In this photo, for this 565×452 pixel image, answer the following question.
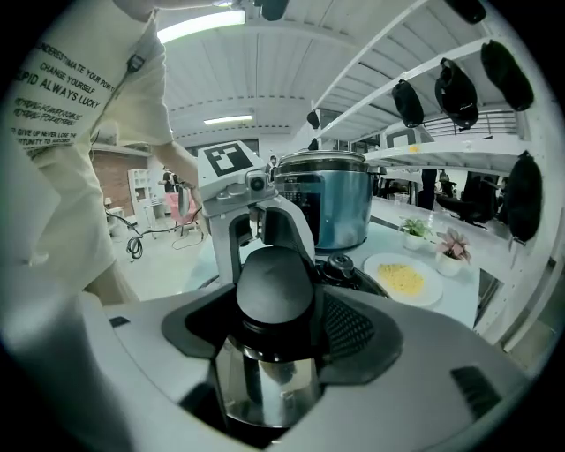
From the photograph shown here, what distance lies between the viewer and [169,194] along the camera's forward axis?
231.3 centimetres

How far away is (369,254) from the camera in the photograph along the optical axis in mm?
274

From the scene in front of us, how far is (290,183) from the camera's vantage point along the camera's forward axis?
25.0cm

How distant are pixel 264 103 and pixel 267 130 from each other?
1.672 m

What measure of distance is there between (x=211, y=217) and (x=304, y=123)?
198.11 inches

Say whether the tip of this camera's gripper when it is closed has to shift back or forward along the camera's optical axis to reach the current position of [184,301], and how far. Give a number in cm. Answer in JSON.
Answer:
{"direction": "back", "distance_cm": 5.1}

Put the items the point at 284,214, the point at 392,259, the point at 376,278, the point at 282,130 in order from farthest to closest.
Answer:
the point at 282,130 → the point at 392,259 → the point at 376,278 → the point at 284,214

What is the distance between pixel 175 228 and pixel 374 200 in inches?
140.21

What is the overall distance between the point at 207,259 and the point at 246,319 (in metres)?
0.267

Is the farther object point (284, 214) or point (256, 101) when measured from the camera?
point (256, 101)

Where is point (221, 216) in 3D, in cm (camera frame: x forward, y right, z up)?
(15.7, -7.3, 0.7)

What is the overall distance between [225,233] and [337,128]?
1.673 m

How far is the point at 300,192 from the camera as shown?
24.2 centimetres

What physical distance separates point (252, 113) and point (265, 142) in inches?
51.71

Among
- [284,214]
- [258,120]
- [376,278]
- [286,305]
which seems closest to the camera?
[286,305]

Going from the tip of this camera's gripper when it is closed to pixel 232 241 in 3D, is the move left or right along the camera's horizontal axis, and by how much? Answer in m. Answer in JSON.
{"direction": "left", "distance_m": 0.045}

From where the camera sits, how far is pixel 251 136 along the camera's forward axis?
426.9 cm

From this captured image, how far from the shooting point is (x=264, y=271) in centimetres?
10.2

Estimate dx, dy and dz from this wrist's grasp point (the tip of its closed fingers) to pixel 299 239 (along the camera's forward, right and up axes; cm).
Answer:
(4.0, 2.9, 3.4)

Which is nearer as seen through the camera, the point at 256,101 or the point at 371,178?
the point at 371,178

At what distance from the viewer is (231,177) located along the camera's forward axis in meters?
0.158

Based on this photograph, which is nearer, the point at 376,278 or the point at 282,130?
the point at 376,278

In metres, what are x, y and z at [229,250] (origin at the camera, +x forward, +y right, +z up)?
(0.133, -0.054, -0.029)

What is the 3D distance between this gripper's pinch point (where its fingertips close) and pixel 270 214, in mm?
97

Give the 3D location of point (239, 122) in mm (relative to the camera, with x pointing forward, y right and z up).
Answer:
(3614, -1305, 3220)

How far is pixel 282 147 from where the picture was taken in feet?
14.630

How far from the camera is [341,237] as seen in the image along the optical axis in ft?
0.840
